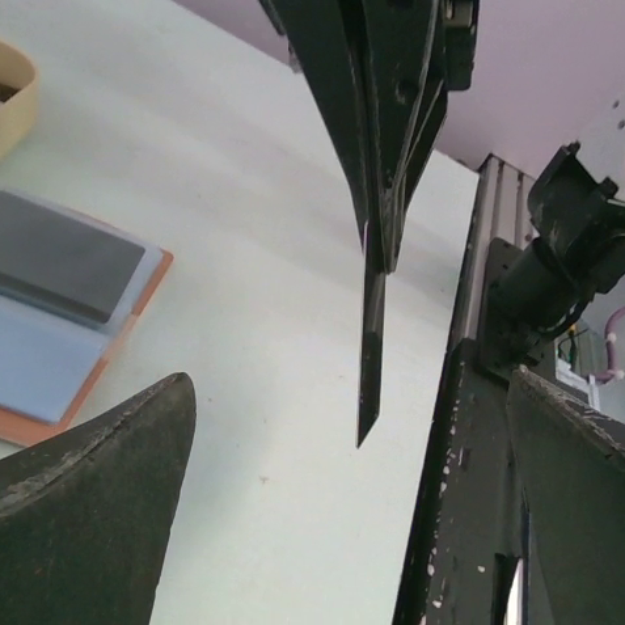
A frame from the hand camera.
<question>Should an alarm that triggers when the dark grey card located at 39,254 is left of the gripper in the camera view stay silent?</question>
<answer>No.</answer>
<question>From the camera's view, to sweep the dark grey card located at 39,254 away from the gripper, do you sweep to the left?</question>
<answer>Yes.</answer>
